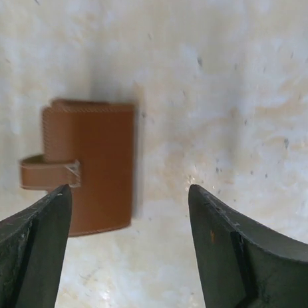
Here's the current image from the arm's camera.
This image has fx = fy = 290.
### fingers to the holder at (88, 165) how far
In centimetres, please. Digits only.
8.1

